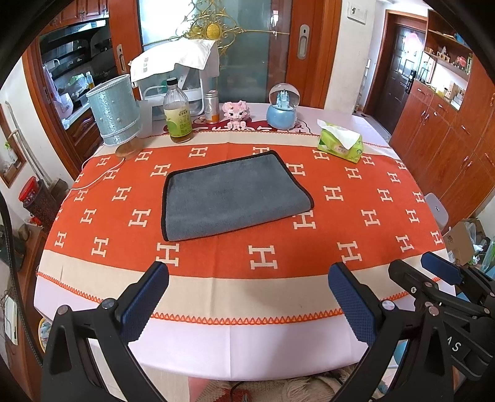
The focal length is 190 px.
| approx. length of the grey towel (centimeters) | 29.6 |
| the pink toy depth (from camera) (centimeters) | 54.9 |
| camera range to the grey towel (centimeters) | 40.3 |
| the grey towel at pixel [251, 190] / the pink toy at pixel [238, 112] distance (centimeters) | 30.7 |
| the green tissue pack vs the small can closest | green tissue pack |
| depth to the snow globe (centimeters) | 51.4 |
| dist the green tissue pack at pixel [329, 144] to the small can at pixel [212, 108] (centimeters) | 38.8 |
